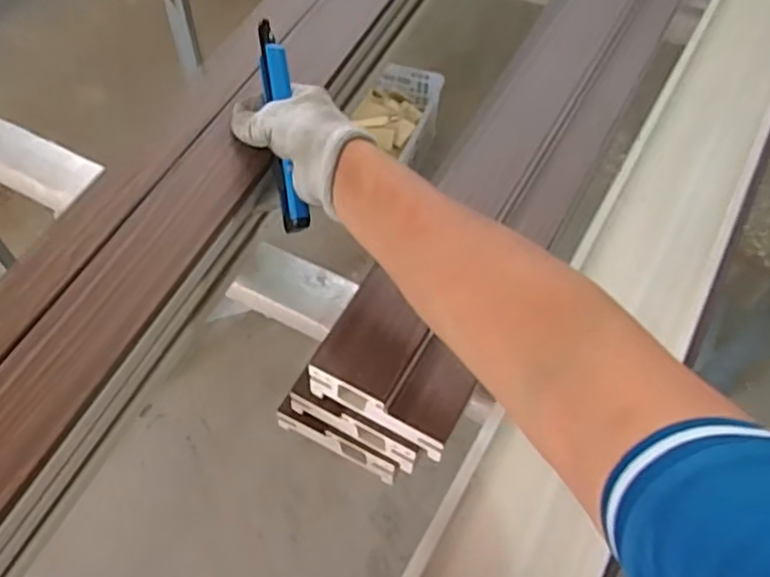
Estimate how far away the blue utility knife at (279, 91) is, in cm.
49.0
